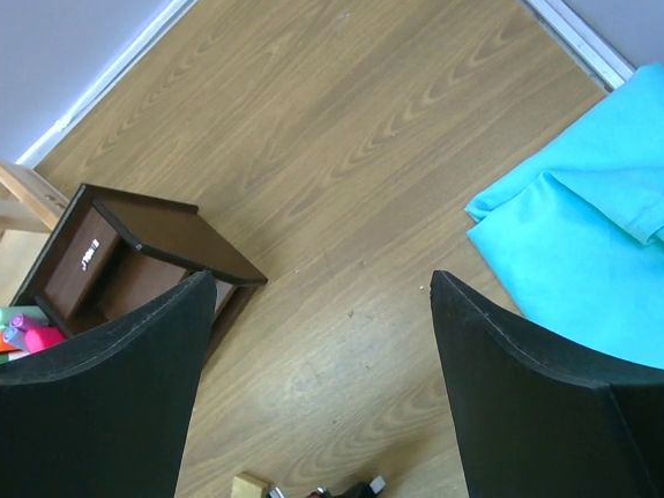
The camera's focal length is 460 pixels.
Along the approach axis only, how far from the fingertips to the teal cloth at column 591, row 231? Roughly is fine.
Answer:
12 cm
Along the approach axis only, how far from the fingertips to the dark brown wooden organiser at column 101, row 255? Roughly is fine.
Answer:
14 cm
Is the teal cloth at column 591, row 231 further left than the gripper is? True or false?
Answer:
false
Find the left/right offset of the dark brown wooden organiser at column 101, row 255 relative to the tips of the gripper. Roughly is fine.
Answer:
left: 19 cm
